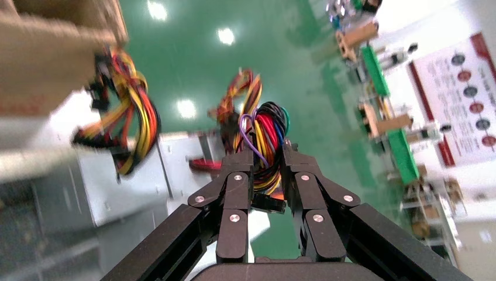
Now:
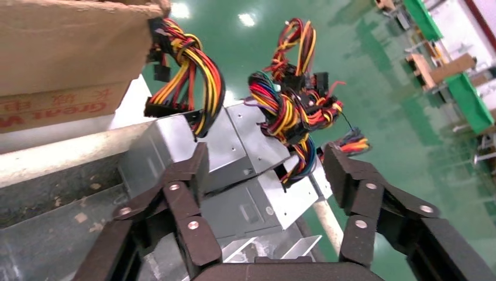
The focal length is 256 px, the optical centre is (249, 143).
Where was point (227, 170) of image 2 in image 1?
[149, 208]
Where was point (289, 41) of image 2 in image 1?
[238, 90]
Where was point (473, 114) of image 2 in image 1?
[404, 166]
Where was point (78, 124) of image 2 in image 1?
[1, 124]
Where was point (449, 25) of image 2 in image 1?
[396, 87]
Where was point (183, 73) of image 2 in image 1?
[121, 111]
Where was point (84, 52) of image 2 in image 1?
[20, 64]
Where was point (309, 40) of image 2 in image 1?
[255, 93]
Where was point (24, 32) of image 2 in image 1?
out of view
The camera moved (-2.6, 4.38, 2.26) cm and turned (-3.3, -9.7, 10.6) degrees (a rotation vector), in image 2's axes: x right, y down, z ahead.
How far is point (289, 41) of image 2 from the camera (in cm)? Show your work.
In image 1: (238, 90)
Lens distortion: small
With the camera's turn undone = (238, 90) rotated by (3.3, 9.7, -10.6) degrees = (270, 73)
Disparity in y = 73 − 41 = 32 px
Pixels from centre = 73 − 143 = -70 px
Depth = (focal length × move down − pixels from centre × move ahead) ÷ disparity = (256 × 4.38 − (-70) × 2.26) ÷ 32 = (1121.28 − (-158.2)) ÷ 32 = 1279.48 ÷ 32 = 40.0 cm
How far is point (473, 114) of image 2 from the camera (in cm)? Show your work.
In image 1: (404, 166)
Lens distortion: small
With the camera's turn undone = (404, 166) rotated by (3.3, 9.7, -10.6) degrees = (471, 116)
Disparity in x = 471 − 473 = -2 px, too small to triangulate
Estimated depth ≈ 386.9 cm
